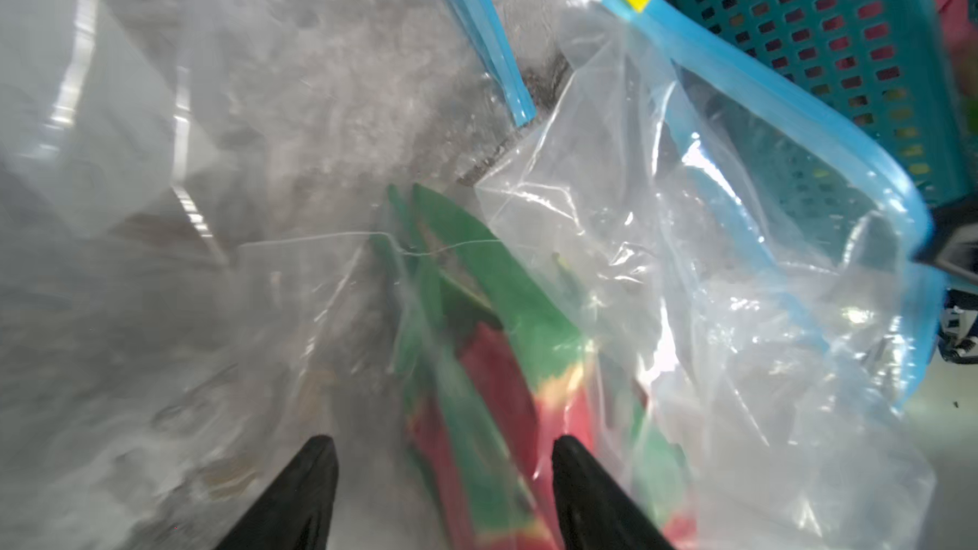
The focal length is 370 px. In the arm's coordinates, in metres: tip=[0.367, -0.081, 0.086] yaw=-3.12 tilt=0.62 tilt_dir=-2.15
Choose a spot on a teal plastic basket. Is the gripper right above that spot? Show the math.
Teal plastic basket: at (827, 10)
Spot straight below the gripper: (386, 376)
Error right in the picture ≈ 0.218 m
Error up in the picture ≈ 0.170 m
Picture right, in the arm's axes = (cos(yaw), sin(yaw)) = (cos(-3.12), sin(-3.12)) = (-1.000, -0.022)
Picture up, in the arm's axes = (-sin(yaw), cos(yaw)) = (0.022, -1.000)
Move = error right × picture right + error up × picture up = 0.218 × (-1.000, -0.022) + 0.170 × (0.022, -1.000) = (-0.214, -0.175) m
New position = tip + move = (0.367, -0.081) + (-0.214, -0.175) = (0.153, -0.256) m
Distance to move = √((-0.214)² + (-0.175)²) = 0.276 m
Lined up (within 0.02 m)? 0.276 ≥ 0.02, so no
